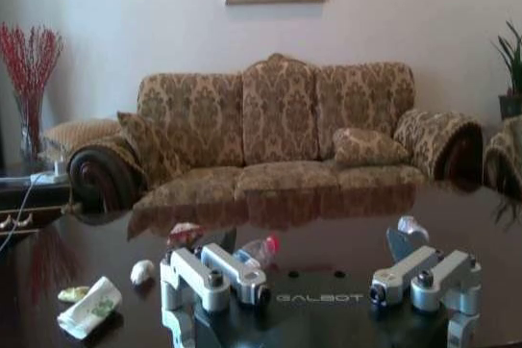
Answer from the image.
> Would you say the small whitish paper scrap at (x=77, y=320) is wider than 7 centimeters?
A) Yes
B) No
B)
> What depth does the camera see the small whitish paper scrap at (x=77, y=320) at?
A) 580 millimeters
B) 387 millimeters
A)
